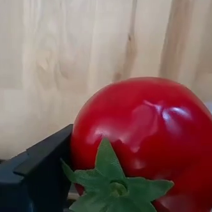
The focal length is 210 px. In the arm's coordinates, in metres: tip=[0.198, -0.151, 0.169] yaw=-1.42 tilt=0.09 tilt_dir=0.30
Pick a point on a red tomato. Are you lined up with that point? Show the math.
Red tomato: pixel (148, 141)
Going straight down, the gripper lands at: (140, 135)
Error right in the image ≈ 0.000 m
Error up in the image ≈ 0.014 m (as if seen from straight overhead; perspective puts the point's pixel below the landing spot)
Image right, in the arm's axes = (cos(yaw), sin(yaw)) = (cos(-1.42), sin(-1.42)) = (0.150, -0.989)
Image up, in the arm's axes = (-sin(yaw), cos(yaw)) = (0.989, 0.150)
Move = error right * image right + error up * image up = 0.000 * (0.150, -0.989) + 0.014 * (0.989, 0.150) = (0.014, 0.002) m
Target = tip + move = (0.198, -0.151) + (0.014, 0.002) = (0.212, -0.149) m
Distance to move = sqrt(0.014^2 + 0.002^2) = 0.014 m
Lined up (within 0.02 m)? 0.014 < 0.02, so yes
